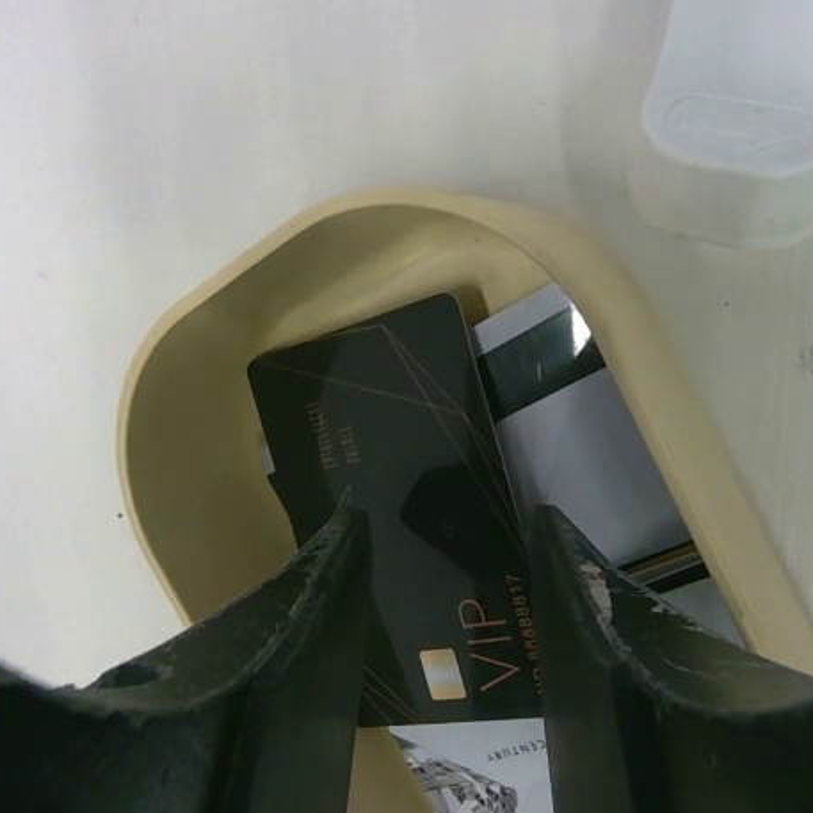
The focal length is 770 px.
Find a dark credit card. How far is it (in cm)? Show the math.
Position in the image: (365, 392)
Opposite edges: (349, 328), (452, 720)
Span in the image = √((452 - 349)² + (720 - 328)²) = 405 px
Actual span ≈ 8.1 cm
Distance = focal length · actual span / span in the image = 770 · 8.1 / 405 = 15.4 cm
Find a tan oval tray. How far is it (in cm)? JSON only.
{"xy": [386, 248], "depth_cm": 14.8}
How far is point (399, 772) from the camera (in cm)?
16.2
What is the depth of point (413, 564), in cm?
15.2
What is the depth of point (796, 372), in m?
0.135
